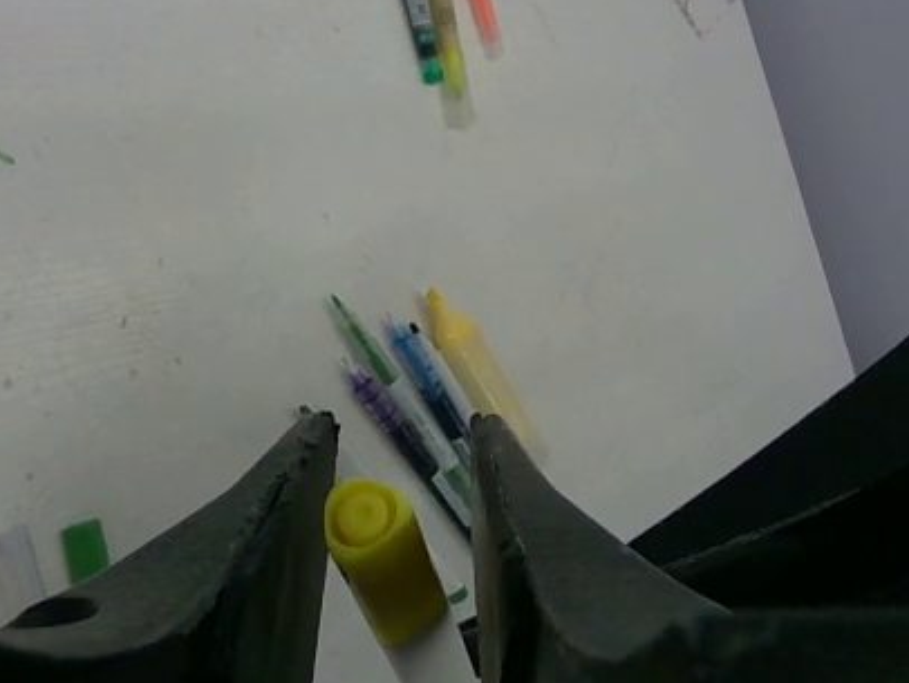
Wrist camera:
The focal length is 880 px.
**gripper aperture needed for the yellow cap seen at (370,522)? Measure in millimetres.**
12 millimetres.

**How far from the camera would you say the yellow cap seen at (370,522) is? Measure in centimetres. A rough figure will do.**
12 centimetres.

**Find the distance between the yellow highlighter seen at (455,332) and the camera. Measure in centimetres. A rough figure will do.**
41 centimetres.

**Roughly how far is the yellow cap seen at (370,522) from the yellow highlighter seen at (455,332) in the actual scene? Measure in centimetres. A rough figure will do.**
28 centimetres.

